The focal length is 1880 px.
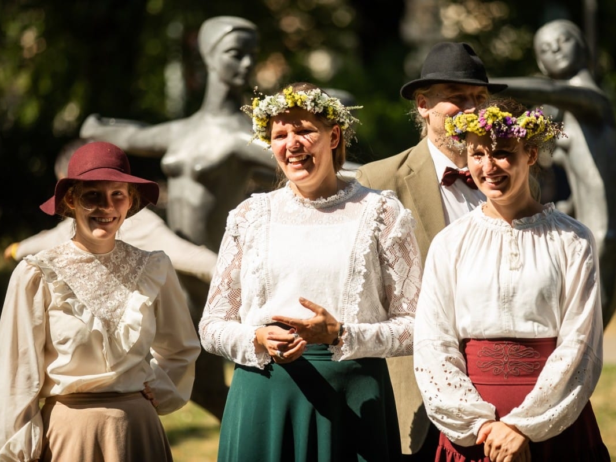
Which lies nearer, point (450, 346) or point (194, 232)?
point (450, 346)

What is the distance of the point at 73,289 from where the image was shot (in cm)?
698

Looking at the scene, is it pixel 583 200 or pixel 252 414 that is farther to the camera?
pixel 583 200

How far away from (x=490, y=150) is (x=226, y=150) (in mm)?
5432

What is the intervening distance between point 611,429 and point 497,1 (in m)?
19.0

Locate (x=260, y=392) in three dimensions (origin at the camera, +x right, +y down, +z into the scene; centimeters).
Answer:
(-17, 57, 665)

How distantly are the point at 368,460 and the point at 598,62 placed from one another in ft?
82.4

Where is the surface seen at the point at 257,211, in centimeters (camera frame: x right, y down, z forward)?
(-19, -7, 694)

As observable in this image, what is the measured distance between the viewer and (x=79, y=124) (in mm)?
26982

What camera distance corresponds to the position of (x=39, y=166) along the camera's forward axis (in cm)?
2662

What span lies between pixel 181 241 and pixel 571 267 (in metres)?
4.50

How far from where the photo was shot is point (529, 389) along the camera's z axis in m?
6.33

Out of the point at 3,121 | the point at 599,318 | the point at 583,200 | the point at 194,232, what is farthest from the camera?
the point at 3,121

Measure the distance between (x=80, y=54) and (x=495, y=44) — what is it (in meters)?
8.84

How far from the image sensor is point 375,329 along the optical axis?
654cm

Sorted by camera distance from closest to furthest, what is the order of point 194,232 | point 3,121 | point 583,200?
point 194,232 → point 583,200 → point 3,121

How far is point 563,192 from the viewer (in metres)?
17.4

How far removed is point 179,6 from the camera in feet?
95.4

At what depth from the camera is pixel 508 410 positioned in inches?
249

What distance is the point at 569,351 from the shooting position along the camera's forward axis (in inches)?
244

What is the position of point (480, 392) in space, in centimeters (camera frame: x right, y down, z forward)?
(59, 55, 642)

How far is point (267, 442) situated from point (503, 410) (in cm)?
86

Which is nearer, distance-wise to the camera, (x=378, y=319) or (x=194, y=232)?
(x=378, y=319)
